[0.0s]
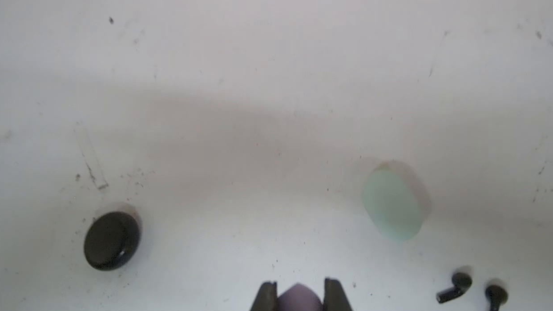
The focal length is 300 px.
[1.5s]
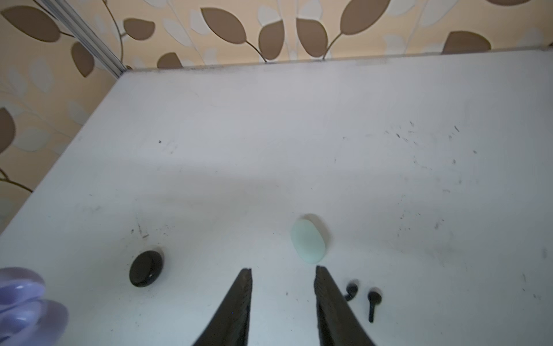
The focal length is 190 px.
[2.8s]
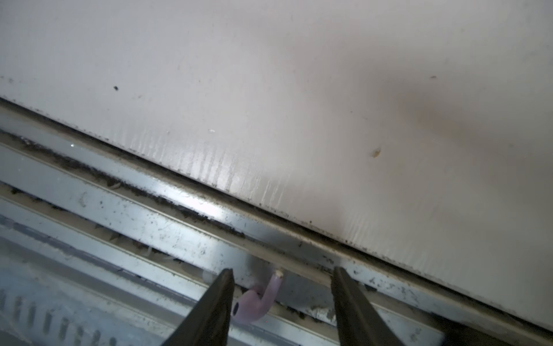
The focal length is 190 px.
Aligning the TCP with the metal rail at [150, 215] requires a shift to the left.
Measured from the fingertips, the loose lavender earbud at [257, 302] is 3 centimeters away.
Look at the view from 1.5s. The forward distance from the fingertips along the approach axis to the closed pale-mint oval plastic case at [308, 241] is 14 centimeters.
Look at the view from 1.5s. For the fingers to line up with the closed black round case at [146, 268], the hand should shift 21 centimeters to the left.
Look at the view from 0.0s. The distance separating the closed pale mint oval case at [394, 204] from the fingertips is 19 centimeters.
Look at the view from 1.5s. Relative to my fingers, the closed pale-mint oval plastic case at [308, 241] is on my right.
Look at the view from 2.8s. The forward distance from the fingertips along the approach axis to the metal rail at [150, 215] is 3 centimeters.
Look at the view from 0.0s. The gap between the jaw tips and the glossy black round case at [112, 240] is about 25 centimeters.
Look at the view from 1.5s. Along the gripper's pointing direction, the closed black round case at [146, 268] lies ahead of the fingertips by 14 centimeters.
